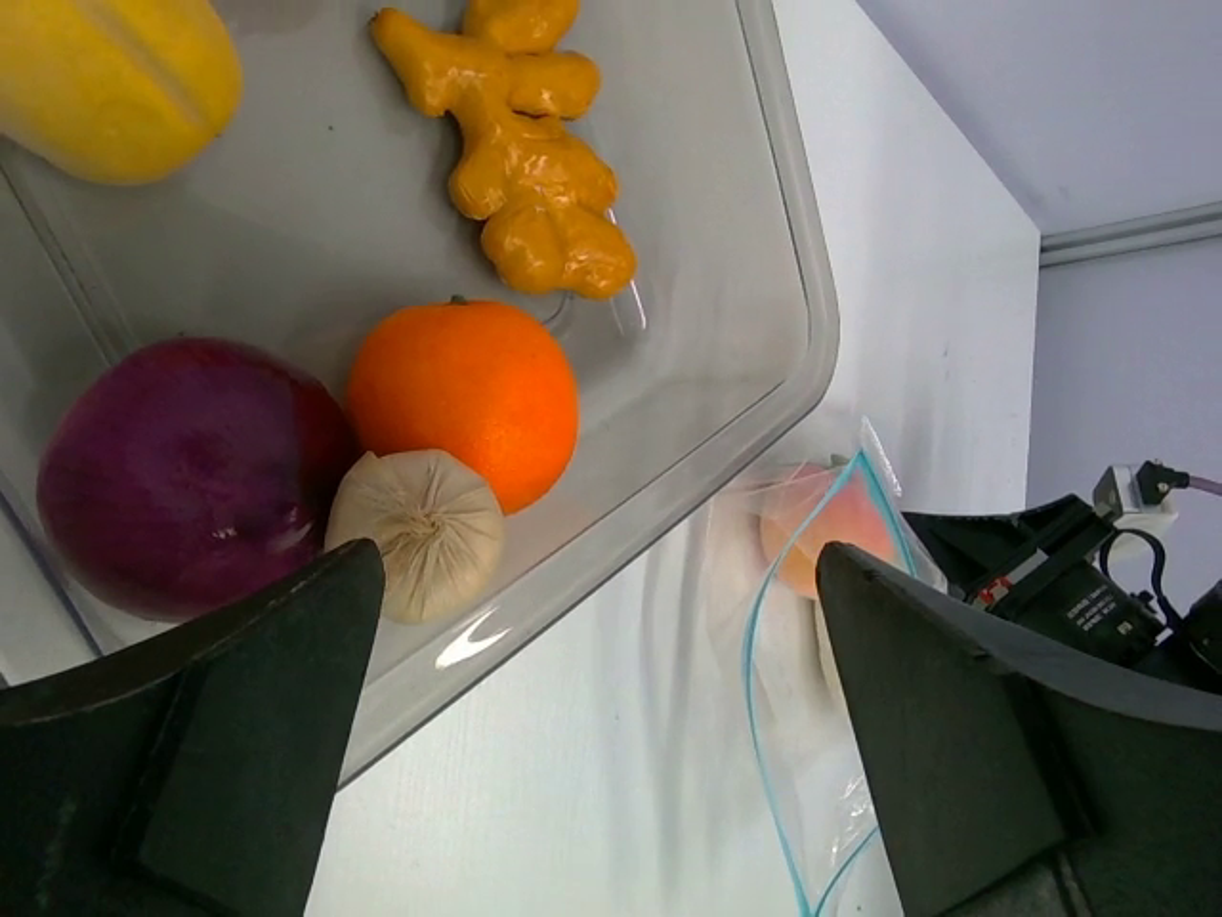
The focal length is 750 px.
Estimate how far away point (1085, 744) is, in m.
0.067
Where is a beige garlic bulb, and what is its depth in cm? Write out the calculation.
Position in the image: (430, 514)
Endpoints: (359, 460), (475, 597)
Apparent size = √((475 - 359)² + (597 - 460)²) = 180 px
Actual size ≈ 4.8 cm
Depth = focal length · actual size / apparent size = 750 · 4.8 / 180 = 20.0 cm
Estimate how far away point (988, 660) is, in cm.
8.6
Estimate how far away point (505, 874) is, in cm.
31.1
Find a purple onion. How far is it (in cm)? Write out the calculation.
Position in the image: (188, 476)
Endpoints: (128, 610), (258, 350)
Apparent size = √((258 - 128)² + (610 - 350)²) = 291 px
Actual size ≈ 7.3 cm
Depth = focal length · actual size / apparent size = 750 · 7.3 / 291 = 18.8 cm
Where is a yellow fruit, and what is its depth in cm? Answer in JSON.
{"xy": [117, 86], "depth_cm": 17.2}
